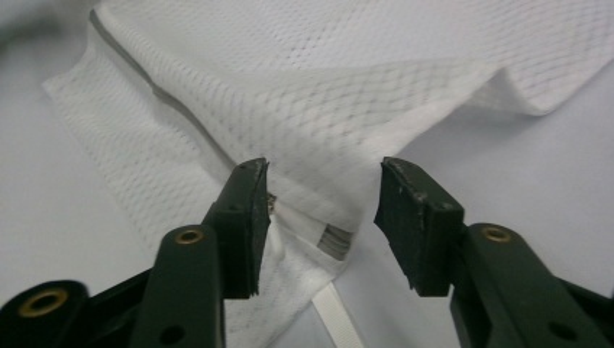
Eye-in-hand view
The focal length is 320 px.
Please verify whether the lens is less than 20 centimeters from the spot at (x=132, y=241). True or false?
true
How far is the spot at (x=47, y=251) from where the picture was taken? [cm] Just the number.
18.4
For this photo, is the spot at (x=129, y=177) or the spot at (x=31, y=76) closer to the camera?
spot at (x=129, y=177)
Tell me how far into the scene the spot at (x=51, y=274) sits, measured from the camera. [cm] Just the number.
17.5
